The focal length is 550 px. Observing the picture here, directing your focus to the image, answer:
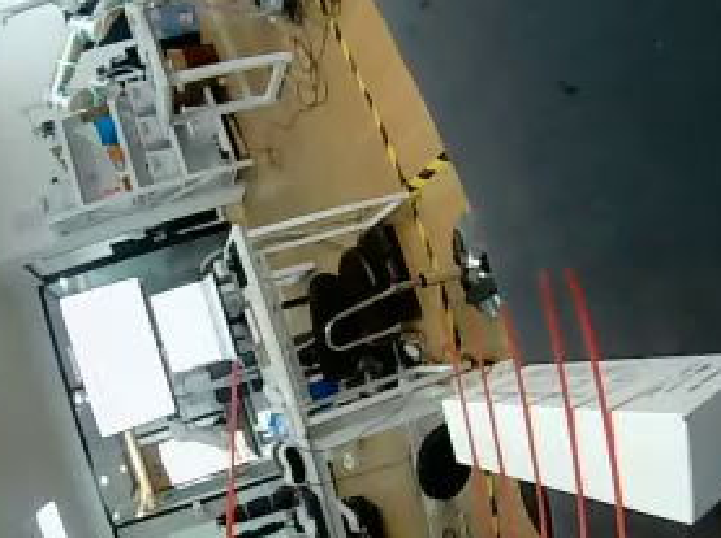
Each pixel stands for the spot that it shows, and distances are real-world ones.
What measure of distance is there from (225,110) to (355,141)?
1.11 metres

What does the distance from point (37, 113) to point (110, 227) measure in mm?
1333

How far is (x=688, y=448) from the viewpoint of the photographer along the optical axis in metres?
0.24

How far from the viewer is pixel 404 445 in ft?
10.23

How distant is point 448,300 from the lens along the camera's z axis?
2213 mm

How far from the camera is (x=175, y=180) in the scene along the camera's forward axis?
4311 millimetres

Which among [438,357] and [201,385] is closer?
[438,357]

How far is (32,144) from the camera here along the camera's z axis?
4350mm

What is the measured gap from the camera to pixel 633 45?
0.32 metres

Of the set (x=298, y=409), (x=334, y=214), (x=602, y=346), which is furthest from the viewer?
(x=334, y=214)

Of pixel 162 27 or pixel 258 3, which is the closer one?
pixel 258 3

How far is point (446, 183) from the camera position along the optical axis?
2.01 m

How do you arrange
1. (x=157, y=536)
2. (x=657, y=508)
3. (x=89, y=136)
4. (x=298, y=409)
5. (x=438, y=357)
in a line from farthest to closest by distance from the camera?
(x=157, y=536) → (x=89, y=136) → (x=438, y=357) → (x=298, y=409) → (x=657, y=508)

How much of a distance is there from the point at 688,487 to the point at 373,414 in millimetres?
1904

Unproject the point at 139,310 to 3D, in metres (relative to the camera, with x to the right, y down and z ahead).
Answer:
(-0.911, 0.157, 2.137)

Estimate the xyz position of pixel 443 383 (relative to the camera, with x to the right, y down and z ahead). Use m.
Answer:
(0.356, 0.462, 2.250)

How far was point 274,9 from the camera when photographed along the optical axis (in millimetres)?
2606

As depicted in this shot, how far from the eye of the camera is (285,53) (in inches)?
113.55

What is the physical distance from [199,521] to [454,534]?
4024 millimetres

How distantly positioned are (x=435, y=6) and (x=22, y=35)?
18.669 ft

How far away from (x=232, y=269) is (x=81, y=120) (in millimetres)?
3227

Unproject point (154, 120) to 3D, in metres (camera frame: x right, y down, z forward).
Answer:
(-1.703, -1.355, 4.443)

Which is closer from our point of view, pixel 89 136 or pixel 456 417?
pixel 456 417
